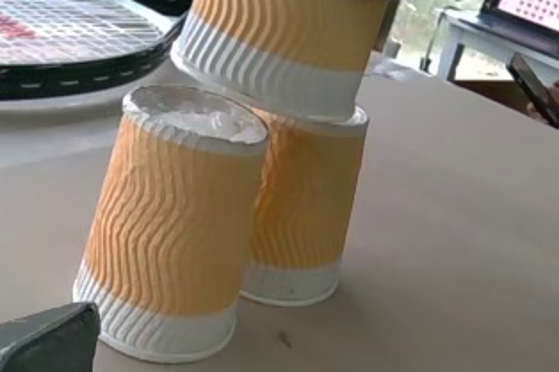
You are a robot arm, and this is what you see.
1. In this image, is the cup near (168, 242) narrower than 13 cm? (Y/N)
Y
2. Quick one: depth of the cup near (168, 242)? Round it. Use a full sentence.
From where the picture was taken, the cup near (168, 242) is about 25 cm away.
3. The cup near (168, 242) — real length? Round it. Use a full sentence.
The estimate for the length of the cup near (168, 242) is 10 cm.
